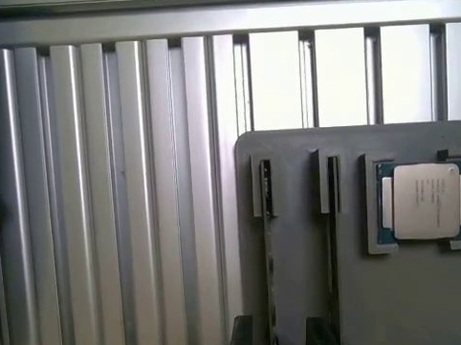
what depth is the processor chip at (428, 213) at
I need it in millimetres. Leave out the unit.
212
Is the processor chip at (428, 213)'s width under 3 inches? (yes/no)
Yes
